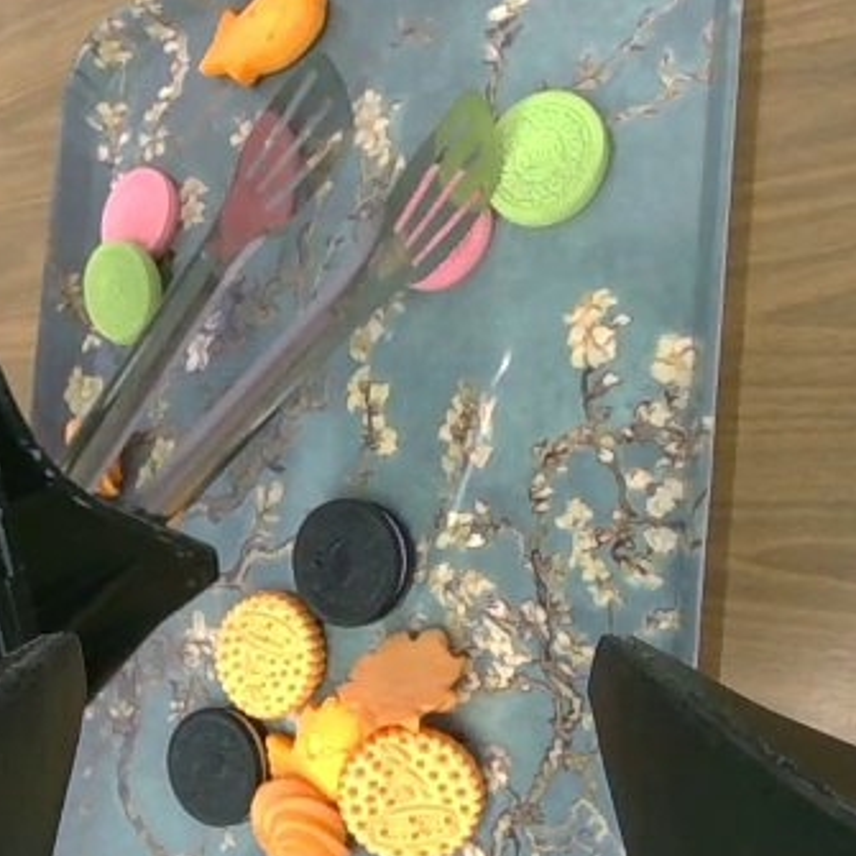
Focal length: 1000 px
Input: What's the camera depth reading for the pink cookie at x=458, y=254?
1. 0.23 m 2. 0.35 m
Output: 2. 0.35 m
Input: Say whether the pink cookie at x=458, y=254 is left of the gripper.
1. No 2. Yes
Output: 1. No
